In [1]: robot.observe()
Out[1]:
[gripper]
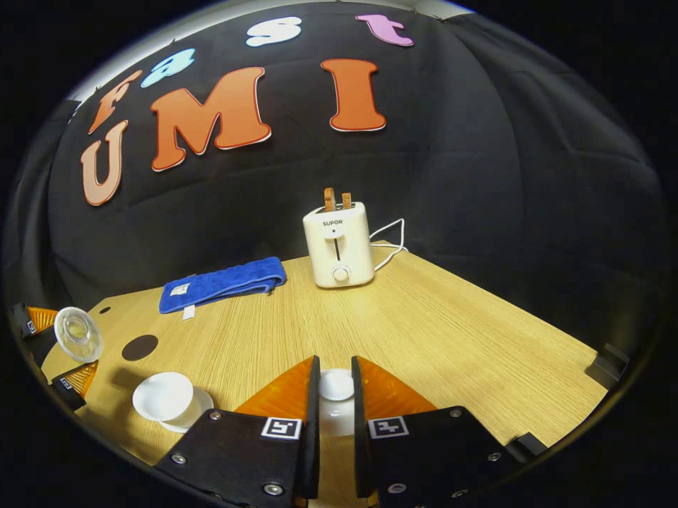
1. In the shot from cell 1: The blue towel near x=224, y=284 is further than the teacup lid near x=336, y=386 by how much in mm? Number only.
423
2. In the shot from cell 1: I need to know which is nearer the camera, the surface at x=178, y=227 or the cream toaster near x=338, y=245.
cream toaster near x=338, y=245
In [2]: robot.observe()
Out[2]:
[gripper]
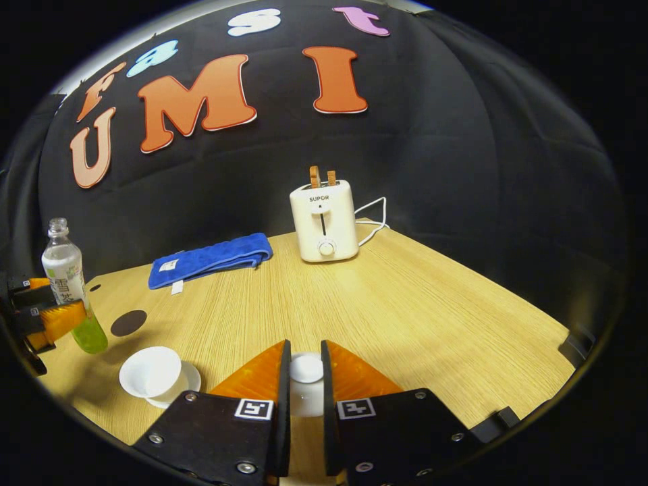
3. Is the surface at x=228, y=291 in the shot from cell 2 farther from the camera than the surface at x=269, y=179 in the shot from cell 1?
no
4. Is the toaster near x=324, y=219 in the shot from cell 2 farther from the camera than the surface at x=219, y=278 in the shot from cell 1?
no
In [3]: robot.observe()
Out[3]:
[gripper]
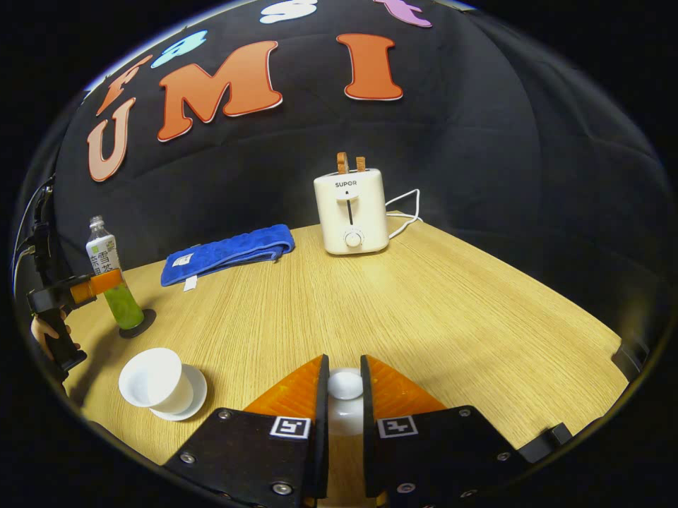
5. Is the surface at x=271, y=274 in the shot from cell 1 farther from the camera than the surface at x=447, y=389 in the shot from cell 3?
yes
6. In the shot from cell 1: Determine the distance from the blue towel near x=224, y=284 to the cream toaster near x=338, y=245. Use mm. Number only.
321
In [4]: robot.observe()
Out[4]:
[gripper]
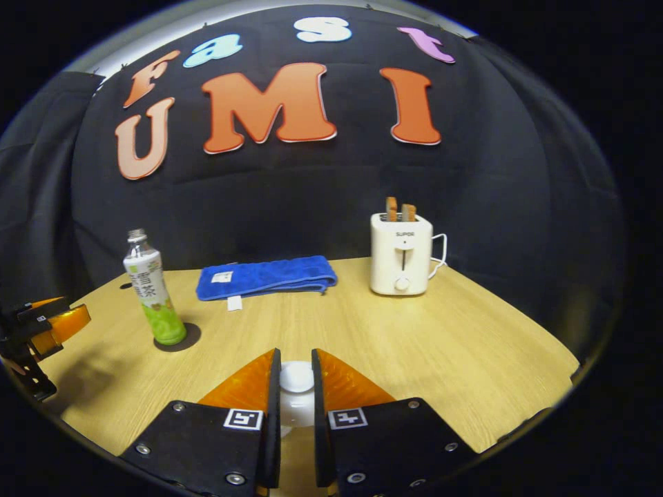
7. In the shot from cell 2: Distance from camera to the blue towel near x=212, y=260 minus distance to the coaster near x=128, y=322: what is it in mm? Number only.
246
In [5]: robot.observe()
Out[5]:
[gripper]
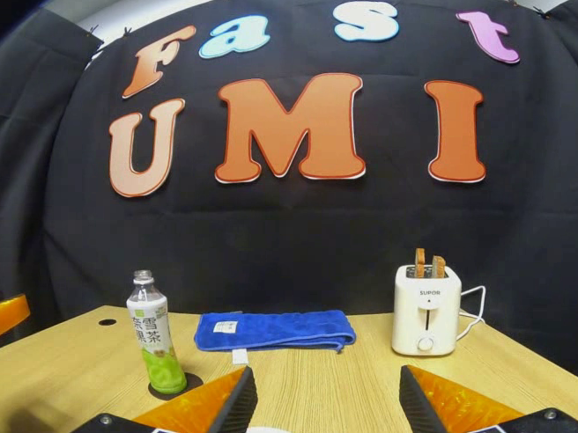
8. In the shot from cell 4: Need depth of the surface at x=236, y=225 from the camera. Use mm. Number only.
648
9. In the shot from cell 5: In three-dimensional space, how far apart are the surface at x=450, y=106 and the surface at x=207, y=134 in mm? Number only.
700
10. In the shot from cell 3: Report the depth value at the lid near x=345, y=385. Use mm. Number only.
114
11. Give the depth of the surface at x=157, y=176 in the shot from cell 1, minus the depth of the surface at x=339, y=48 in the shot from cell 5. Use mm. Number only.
-233
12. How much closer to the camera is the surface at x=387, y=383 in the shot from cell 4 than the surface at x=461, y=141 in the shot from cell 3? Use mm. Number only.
344
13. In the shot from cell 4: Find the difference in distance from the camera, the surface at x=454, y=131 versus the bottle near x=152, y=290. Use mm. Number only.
343
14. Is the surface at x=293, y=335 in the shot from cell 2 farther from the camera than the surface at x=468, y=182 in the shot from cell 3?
no
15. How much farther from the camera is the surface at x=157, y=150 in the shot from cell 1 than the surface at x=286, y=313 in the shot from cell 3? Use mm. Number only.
164
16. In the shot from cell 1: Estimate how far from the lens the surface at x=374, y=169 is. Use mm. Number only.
689
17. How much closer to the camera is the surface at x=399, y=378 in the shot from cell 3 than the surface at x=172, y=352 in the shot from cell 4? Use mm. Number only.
154
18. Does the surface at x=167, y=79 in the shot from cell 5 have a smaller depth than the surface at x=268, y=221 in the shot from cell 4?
no
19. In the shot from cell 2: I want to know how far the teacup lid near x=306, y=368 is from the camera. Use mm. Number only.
113
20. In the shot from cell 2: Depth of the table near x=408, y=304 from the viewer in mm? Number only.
291
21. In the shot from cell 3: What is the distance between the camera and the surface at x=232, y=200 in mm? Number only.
617
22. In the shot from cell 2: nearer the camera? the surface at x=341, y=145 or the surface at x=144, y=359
surface at x=144, y=359
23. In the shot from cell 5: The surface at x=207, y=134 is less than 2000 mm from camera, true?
yes
